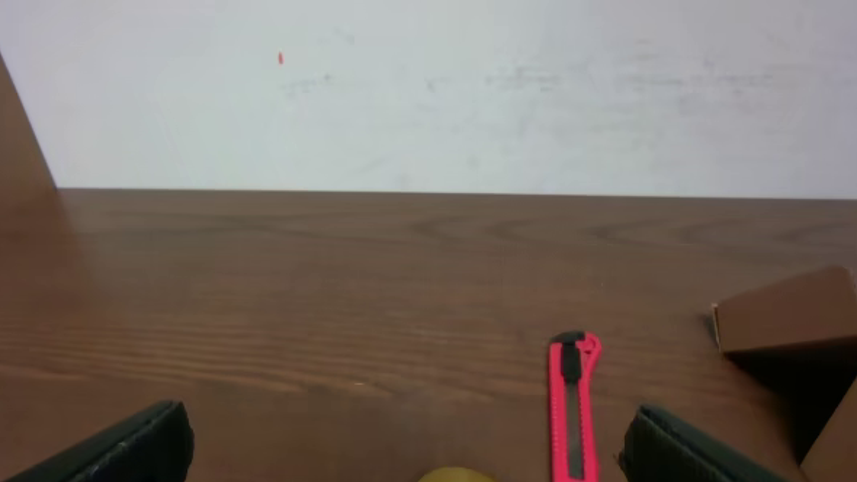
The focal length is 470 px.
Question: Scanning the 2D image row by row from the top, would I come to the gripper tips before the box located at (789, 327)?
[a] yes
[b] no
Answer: b

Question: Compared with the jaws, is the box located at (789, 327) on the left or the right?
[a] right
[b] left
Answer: a

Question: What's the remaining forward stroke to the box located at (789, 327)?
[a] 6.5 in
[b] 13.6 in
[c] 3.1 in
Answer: a

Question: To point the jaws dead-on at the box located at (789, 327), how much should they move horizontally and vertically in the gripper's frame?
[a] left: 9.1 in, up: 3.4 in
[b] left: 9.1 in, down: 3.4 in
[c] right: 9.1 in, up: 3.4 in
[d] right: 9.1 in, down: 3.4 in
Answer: d

